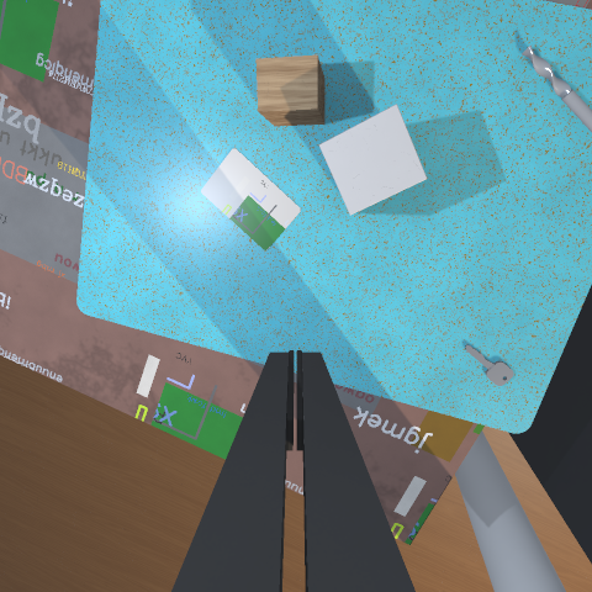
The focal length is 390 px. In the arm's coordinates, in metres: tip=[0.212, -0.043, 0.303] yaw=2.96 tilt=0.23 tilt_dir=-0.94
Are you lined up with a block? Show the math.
Block: pixel (373, 160)
Going straight down, the gripper lands at: (338, 266)
Gap right in the image ≈ 0.027 m
Gap up in the image ≈ 0.088 m
Image right, in the arm's axes = (cos(yaw), sin(yaw)) = (cos(2.96), sin(2.96)) = (-0.984, 0.181)
Image up, in the arm's axes = (-sin(yaw), cos(yaw)) = (-0.181, -0.984)
Move = gap right × image right + gap up × image up = 0.027 × (-0.984, 0.181) + 0.088 × (-0.181, -0.984) = (-0.042, -0.082) m
New position = tip + move = (0.212, -0.043) + (-0.042, -0.082) = (0.170, -0.125) m
Length of the move = √((-0.042)² + (-0.082)²) = 0.092 m
Lined up (within 0.02 m)? 0.092 ≥ 0.02, so no
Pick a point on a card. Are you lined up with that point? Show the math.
Card: pixel (250, 199)
Going straight down, the gripper lands at: (338, 266)
Gap right in the image ≈ -0.085 m
Gap up in the image ≈ 0.062 m
Image right, in the arm's axes = (cos(yaw), sin(yaw)) = (cos(2.96), sin(2.96)) = (-0.984, 0.181)
Image up, in the arm's axes = (-sin(yaw), cos(yaw)) = (-0.181, -0.984)
Move = gap right × image right + gap up × image up = -0.085 × (-0.984, 0.181) + 0.062 × (-0.181, -0.984) = (0.072, -0.076) m
New position = tip + move = (0.212, -0.043) + (0.072, -0.076) = (0.284, -0.119) m
Length of the move = √(0.072² + (-0.076)²) = 0.105 m
Lined up (within 0.02 m)? 0.105 ≥ 0.02, so no
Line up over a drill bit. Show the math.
Drill bit: pixel (565, 93)
Going straight down, the gripper lands at: (338, 266)
Gap right in the image ≈ 0.179 m
Gap up in the image ≈ 0.148 m
Image right, in the arm's axes = (cos(yaw), sin(yaw)) = (cos(2.96), sin(2.96)) = (-0.984, 0.181)
Image up, in the arm's axes = (-sin(yaw), cos(yaw)) = (-0.181, -0.984)
Move = gap right × image right + gap up × image up = 0.179 × (-0.984, 0.181) + 0.148 × (-0.181, -0.984) = (-0.203, -0.113) m
New position = tip + move = (0.212, -0.043) + (-0.203, -0.113) = (0.009, -0.156) m
Length of the move = √((-0.203)² + (-0.113)²) = 0.232 m
Lined up before the move (within 0.02 m)? 0.232 ≥ 0.02, so no
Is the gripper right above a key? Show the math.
Key: pixel (492, 368)
Going straight down, the gripper lands at: (338, 266)
Gap right in the image ≈ 0.151 m
Gap up in the image ≈ -0.093 m
Image right, in the arm's axes = (cos(yaw), sin(yaw)) = (cos(2.96), sin(2.96)) = (-0.984, 0.181)
Image up, in the arm's axes = (-sin(yaw), cos(yaw)) = (-0.181, -0.984)
Move = gap right × image right + gap up × image up = 0.151 × (-0.984, 0.181) + (-0.093) × (-0.181, -0.984) = (-0.132, 0.119) m
New position = tip + move = (0.212, -0.043) + (-0.132, 0.119) = (0.080, 0.076) m
Length of the move = √((-0.132)² + 0.119²) = 0.178 m
Lined up (within 0.02 m)? 0.178 ≥ 0.02, so no
